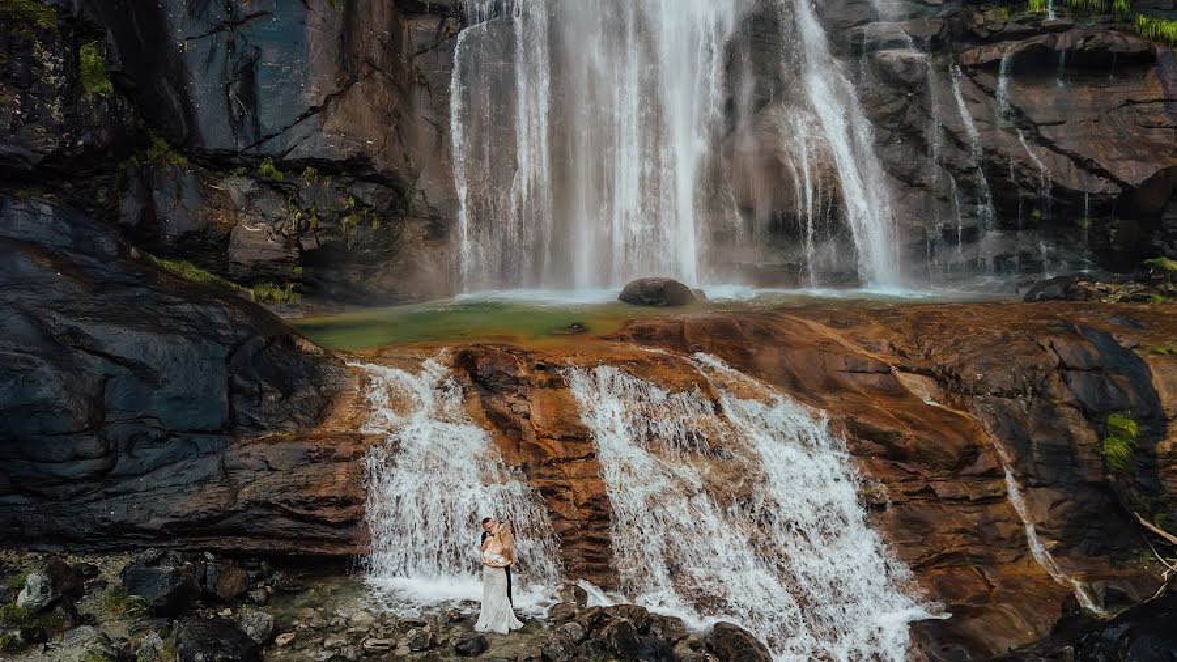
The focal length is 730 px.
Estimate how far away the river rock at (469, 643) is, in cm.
704.7
